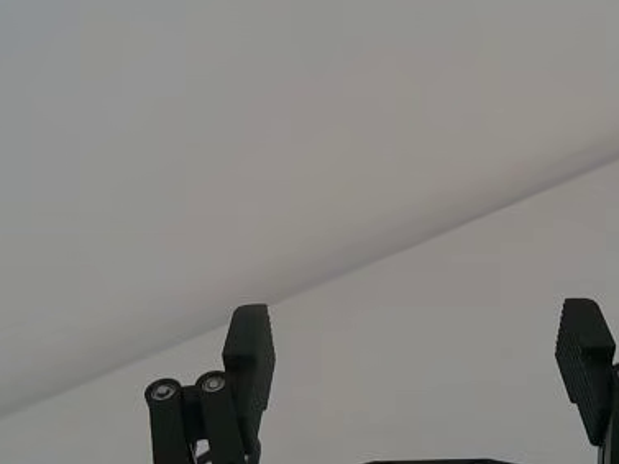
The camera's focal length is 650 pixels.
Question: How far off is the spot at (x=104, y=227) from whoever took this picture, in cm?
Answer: The camera is 41.4 cm from the spot at (x=104, y=227).

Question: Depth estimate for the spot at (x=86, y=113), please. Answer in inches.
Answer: 15.5 in.

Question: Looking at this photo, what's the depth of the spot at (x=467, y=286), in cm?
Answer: About 45.7 cm.

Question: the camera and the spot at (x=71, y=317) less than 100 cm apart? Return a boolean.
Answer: True

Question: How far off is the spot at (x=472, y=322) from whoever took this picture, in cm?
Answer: The spot at (x=472, y=322) sits about 42.2 cm away.

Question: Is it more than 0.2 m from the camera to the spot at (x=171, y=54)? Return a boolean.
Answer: True

